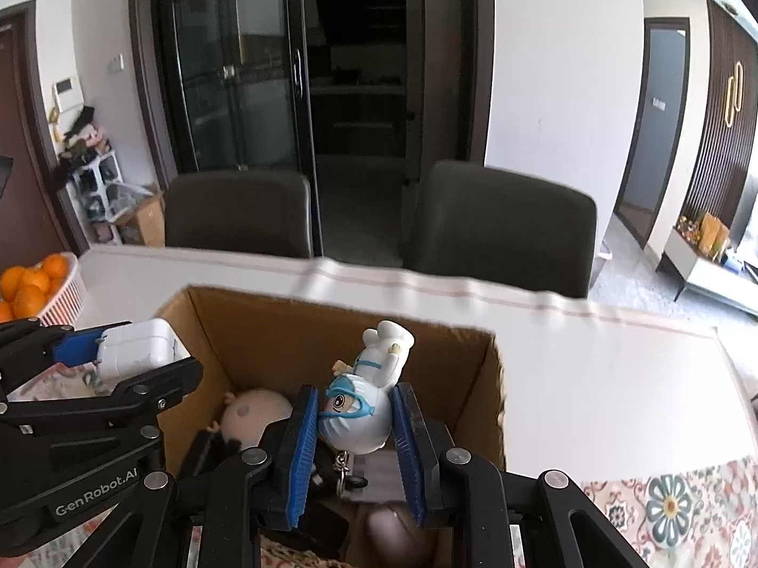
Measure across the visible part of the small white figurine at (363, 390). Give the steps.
Actual size ~ 5.1 cm
Edge pixels: (347, 452), (381, 321)
Apparent size = sqrt((381 - 347)**2 + (452 - 321)**2) = 135 px
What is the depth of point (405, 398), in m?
0.108
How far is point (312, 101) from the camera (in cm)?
267.9
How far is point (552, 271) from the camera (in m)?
0.565
